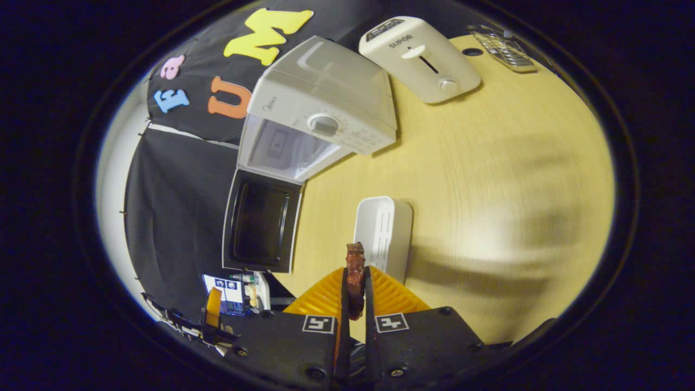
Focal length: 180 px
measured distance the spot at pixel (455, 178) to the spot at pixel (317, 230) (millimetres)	371
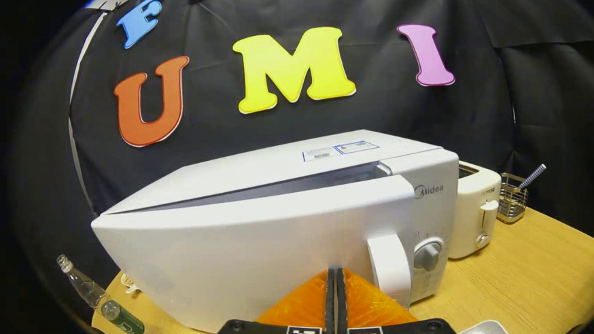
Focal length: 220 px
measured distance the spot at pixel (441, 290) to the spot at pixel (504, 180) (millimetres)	338
